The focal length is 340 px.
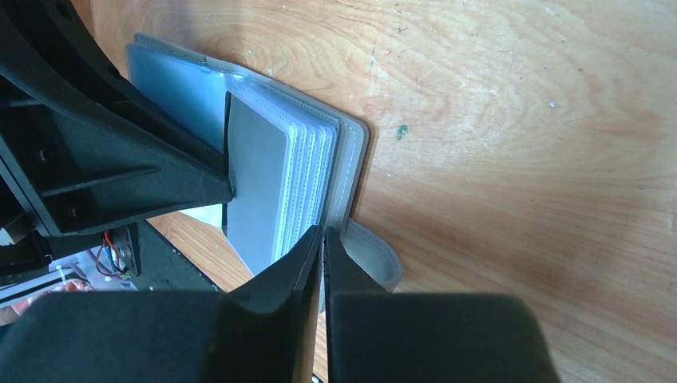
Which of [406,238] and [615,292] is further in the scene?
[406,238]

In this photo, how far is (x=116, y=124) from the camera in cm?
15.0

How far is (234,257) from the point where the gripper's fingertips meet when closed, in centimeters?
10.9

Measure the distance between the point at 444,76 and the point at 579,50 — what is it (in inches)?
1.35

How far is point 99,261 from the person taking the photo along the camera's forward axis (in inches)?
18.77

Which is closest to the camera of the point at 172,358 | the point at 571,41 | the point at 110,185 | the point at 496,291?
the point at 172,358

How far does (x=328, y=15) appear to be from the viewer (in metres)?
0.127

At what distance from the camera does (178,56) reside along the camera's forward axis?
0.176m

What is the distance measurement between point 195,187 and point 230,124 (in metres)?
0.036

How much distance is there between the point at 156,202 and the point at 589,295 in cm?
17.9

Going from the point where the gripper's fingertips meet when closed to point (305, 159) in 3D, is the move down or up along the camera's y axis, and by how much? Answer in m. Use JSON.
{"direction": "up", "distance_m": 0.031}

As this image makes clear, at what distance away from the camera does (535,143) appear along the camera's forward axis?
9.3 centimetres

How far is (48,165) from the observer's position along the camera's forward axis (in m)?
0.151

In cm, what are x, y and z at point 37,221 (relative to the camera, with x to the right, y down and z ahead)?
(-13.6, 1.4, 15.5)

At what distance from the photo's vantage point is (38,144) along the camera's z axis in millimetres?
146

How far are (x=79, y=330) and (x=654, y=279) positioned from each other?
4.50 inches

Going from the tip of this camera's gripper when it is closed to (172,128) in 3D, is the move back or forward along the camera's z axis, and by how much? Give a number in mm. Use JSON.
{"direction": "forward", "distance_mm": 21}

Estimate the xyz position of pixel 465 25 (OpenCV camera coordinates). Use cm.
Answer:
(3.7, -4.7, 9.6)

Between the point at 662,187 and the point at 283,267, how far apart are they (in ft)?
0.307

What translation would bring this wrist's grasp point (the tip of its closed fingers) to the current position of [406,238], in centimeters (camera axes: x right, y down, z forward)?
(3.3, -0.1, -1.9)

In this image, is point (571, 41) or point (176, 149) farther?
point (176, 149)

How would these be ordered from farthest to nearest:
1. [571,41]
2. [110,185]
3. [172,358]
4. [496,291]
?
1. [110,185]
2. [496,291]
3. [571,41]
4. [172,358]

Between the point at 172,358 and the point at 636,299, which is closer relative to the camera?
the point at 172,358

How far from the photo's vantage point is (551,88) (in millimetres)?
87

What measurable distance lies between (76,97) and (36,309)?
14.4 cm

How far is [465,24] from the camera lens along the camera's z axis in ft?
0.316

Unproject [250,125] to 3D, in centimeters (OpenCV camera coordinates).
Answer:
(-3.8, -2.9, 15.3)
